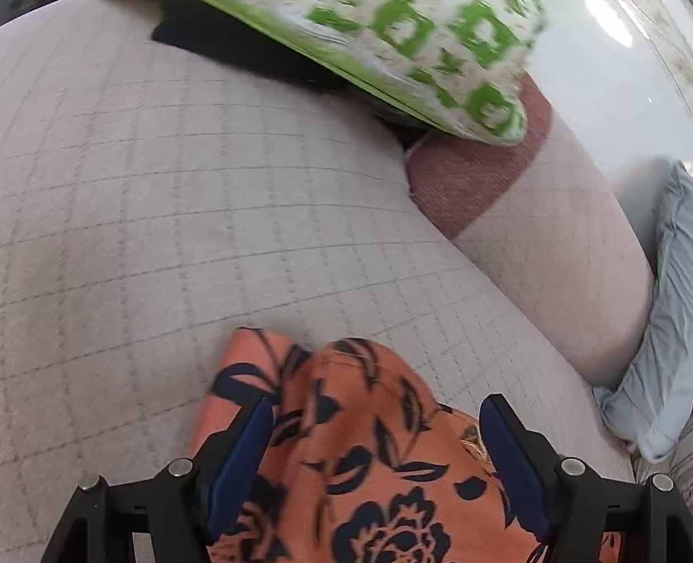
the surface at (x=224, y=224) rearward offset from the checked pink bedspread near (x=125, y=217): 1.4 inches.
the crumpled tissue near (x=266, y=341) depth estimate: Not in the image.
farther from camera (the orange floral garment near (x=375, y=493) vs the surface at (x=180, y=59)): The surface at (x=180, y=59).
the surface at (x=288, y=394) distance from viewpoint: 5.7 inches.
